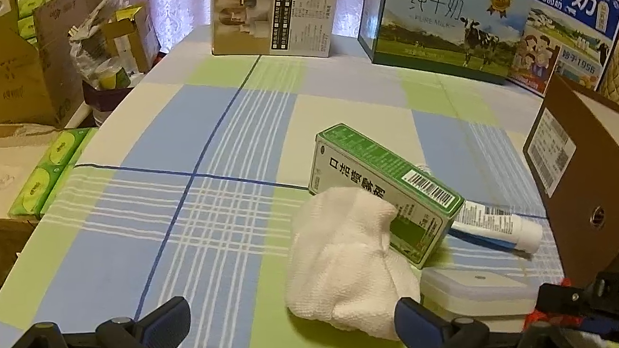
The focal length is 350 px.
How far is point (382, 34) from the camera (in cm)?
48.6
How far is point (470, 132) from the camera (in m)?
0.404
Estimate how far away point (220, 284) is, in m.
0.225
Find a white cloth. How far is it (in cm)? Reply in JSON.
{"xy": [346, 278], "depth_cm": 17.6}
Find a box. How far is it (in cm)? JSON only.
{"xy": [267, 8], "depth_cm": 44.8}
